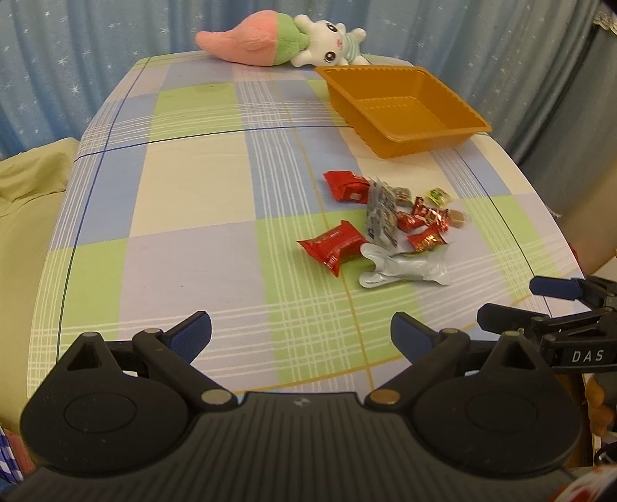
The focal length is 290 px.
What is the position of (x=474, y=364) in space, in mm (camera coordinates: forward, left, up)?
(82, -61, -42)

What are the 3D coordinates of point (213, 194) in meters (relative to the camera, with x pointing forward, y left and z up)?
(0.329, 0.105, 0.060)

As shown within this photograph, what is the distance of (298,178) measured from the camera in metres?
0.36

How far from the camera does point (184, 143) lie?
14.85 inches

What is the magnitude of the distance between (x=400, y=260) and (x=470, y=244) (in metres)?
0.14

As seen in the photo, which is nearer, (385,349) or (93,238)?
(385,349)

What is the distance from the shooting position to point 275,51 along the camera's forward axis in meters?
0.49

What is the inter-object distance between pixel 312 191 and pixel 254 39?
1.206ft

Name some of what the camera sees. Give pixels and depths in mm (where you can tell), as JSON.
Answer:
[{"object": "table", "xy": [192, 185], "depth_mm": 333}, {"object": "silver bone-shaped pouch", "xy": [403, 267], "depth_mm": 277}, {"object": "red packet", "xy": [334, 245], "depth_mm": 271}, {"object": "grey sachet", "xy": [381, 214], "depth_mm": 293}, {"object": "empty orange tray", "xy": [401, 133]}]

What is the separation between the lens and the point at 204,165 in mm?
354

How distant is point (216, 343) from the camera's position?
235 millimetres

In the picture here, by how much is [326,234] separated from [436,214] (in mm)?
155

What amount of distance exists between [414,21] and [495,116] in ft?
2.43

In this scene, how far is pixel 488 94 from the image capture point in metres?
1.01

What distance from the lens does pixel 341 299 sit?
10.76 inches

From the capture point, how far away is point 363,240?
281mm

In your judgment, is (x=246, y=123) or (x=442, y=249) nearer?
(x=442, y=249)

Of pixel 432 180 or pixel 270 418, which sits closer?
pixel 270 418
